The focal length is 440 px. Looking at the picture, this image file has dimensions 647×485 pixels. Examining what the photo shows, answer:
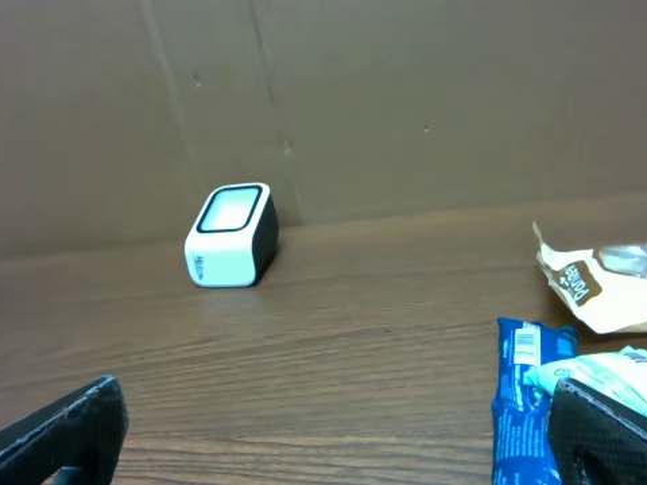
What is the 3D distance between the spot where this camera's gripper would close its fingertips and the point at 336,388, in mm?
267

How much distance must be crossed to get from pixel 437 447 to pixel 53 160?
0.70 metres

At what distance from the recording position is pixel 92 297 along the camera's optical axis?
1.896 ft

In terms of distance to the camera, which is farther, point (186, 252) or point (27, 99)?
point (27, 99)

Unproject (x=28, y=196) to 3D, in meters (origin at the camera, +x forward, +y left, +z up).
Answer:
(0.729, 0.486, 0.077)

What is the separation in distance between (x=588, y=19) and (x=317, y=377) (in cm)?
50.0

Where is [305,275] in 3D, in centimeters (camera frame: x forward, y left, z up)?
(52.2, 2.1, -3.9)

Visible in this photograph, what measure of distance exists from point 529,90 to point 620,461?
1.820 ft

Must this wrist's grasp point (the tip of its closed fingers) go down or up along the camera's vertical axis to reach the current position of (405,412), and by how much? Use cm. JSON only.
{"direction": "down", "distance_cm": 8.8}

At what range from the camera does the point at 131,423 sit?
0.36 m

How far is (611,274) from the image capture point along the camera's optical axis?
0.36 m

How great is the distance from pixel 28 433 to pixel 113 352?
0.43m

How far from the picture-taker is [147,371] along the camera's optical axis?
416mm

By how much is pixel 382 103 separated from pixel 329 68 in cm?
8.2

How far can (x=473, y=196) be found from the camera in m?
0.60

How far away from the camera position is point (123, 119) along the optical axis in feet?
2.10

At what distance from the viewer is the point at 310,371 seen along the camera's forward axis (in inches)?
14.66

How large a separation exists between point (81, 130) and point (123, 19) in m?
0.18

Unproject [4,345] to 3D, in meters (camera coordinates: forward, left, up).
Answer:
(0.510, 0.368, -0.119)

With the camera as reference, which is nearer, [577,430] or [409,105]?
[577,430]

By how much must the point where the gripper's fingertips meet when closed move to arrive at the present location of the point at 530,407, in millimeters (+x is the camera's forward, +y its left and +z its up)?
(170, -125, -67)

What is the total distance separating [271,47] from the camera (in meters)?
0.56

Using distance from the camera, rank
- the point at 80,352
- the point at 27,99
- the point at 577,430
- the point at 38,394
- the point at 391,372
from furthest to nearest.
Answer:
the point at 27,99 → the point at 80,352 → the point at 38,394 → the point at 391,372 → the point at 577,430

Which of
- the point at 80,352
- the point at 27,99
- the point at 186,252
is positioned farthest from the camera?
the point at 27,99

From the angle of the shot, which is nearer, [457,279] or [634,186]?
[457,279]

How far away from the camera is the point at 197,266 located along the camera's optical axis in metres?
0.53

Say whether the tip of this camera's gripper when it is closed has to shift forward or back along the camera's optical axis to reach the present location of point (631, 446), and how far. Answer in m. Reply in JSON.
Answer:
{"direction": "back", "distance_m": 0.027}
